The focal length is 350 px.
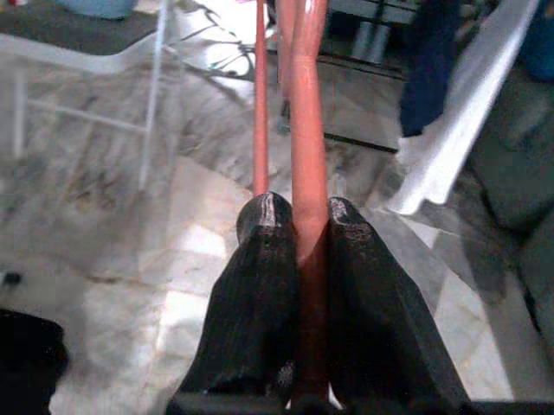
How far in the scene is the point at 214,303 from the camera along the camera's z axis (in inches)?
2.47

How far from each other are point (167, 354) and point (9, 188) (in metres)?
0.671

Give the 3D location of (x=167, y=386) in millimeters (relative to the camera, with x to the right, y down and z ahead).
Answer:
(-226, 378, 721)

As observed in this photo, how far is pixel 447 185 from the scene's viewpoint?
81.4 cm

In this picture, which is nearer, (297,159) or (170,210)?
(297,159)

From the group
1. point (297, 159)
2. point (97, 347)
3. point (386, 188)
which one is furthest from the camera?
point (386, 188)

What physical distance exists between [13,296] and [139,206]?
358mm

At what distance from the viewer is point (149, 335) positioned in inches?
30.94

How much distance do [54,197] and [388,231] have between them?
3.220 feet

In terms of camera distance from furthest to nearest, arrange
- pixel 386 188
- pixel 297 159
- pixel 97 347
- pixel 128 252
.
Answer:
pixel 386 188 → pixel 128 252 → pixel 97 347 → pixel 297 159

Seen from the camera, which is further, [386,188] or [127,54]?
[386,188]

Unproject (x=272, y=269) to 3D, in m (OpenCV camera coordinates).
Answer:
(-0.001, 0.012, 0.063)

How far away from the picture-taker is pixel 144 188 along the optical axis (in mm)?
1052

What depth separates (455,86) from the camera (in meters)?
0.734

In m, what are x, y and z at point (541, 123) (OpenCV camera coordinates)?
(0.728, -0.223, 0.959)

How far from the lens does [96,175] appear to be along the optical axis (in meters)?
1.060

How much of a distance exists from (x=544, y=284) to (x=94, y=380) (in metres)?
1.081

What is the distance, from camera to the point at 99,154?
3.690 ft

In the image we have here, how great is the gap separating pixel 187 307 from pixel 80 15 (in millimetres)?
807

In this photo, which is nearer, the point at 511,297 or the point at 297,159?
the point at 297,159

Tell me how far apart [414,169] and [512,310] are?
49.3 cm

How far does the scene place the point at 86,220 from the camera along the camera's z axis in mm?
951

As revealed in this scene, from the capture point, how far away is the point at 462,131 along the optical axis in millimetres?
736
